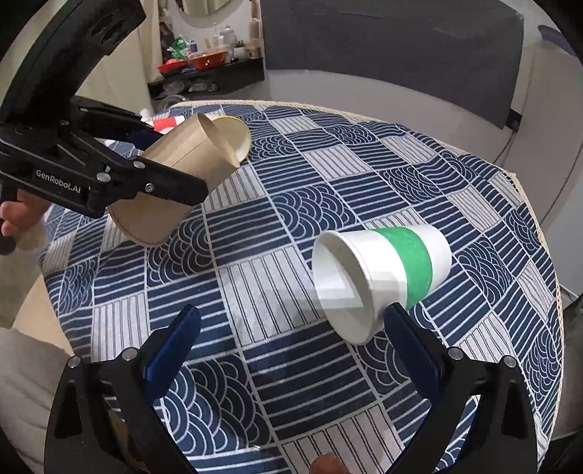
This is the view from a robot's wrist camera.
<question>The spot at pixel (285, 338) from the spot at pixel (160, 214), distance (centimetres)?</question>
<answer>about 12 centimetres</answer>
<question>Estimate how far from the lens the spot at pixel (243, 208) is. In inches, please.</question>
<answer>about 9 inches</answer>
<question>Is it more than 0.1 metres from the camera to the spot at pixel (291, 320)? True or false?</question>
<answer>true</answer>
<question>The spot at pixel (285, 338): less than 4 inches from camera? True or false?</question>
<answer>false</answer>
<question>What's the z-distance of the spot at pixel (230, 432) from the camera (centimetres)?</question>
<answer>about 11 centimetres</answer>
